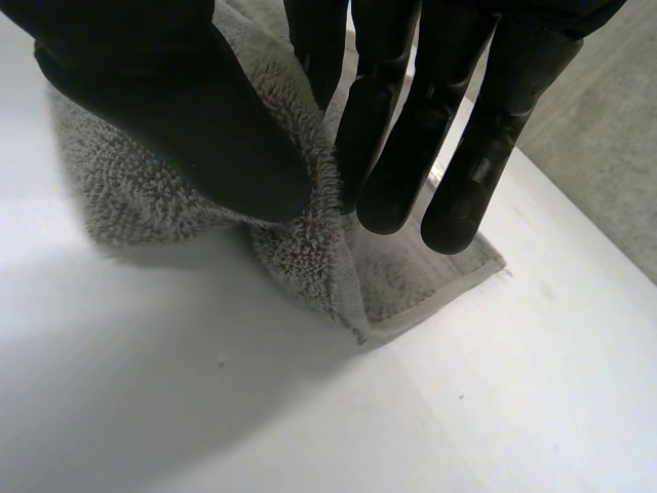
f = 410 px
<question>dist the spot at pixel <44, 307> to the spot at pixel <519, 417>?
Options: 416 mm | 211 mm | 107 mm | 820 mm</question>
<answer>211 mm</answer>
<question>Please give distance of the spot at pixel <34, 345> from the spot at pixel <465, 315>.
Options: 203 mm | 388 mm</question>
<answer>203 mm</answer>
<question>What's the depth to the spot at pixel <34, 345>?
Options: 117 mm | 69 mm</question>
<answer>117 mm</answer>
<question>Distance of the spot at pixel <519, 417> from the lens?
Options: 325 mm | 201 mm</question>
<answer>201 mm</answer>
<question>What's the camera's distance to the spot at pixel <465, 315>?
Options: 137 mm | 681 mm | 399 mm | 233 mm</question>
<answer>233 mm</answer>
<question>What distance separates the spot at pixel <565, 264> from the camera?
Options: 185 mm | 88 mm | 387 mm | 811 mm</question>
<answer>387 mm</answer>
